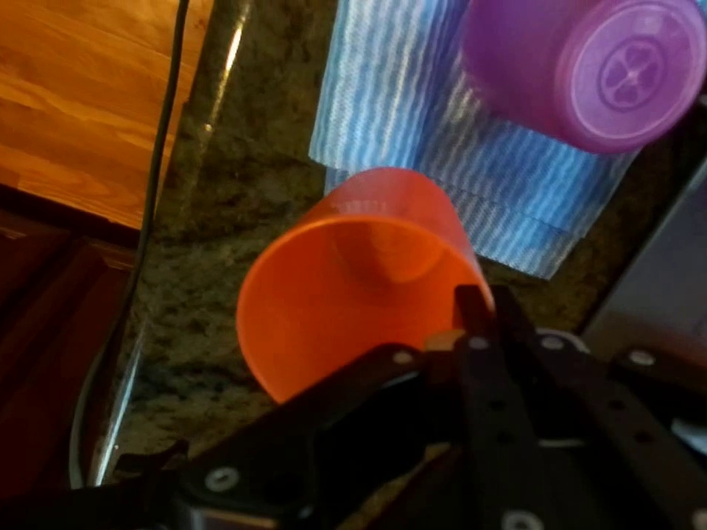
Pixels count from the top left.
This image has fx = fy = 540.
Estimate the distance between the camera and the surface at (113, 214). Tell me briefly.
Answer:
The camera is 131.8 centimetres from the surface at (113, 214).
Estimate the distance between the camera and the orange cup at pixel (379, 273). Tell me briefly.
Answer:
22.6 centimetres.
Give the range difference of the surface at (112, 272) relative to the surface at (564, 354). Tell me briefly.
Answer:
Roughly 102.9 centimetres.
The surface at (100, 299) — depth? Tell me briefly.
Answer:
I'd say 106.7 centimetres.
Distance of the orange cup at pixel (379, 273) relative to the surface at (113, 214)? Tell me briefly.
Answer:
roughly 124.3 centimetres
Find the depth of the surface at (126, 45). Tell me briefly.
Answer:
Approximately 113.2 centimetres.
What's the range from the camera to the surface at (253, 232)? Tell me briefly.
Answer:
The surface at (253, 232) sits about 29.6 centimetres away.
Between the surface at (112, 272) and the surface at (253, 232), how far is it? Tell me briefly.
Answer:
The distance is about 96.3 centimetres.
